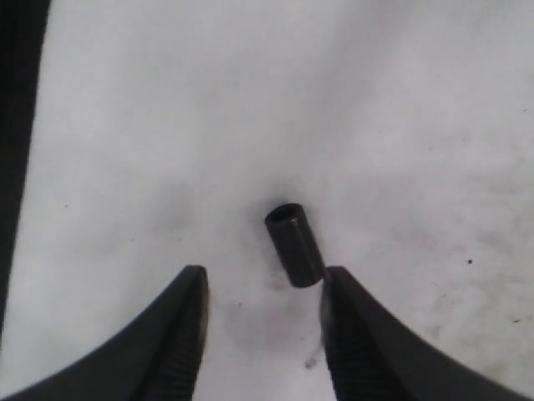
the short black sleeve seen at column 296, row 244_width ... 1.7 cm
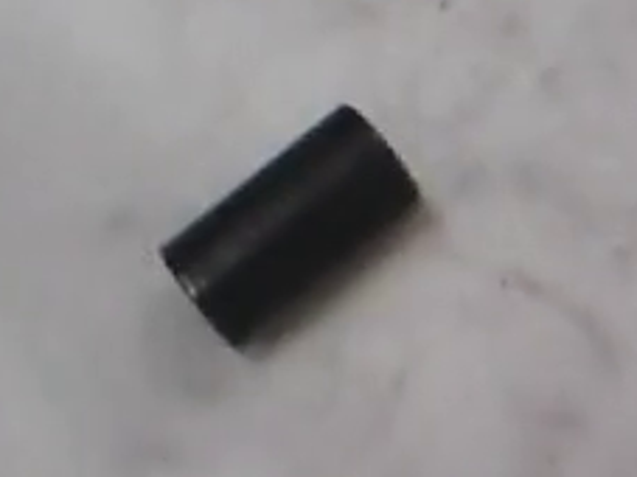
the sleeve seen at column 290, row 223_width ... 1.9 cm
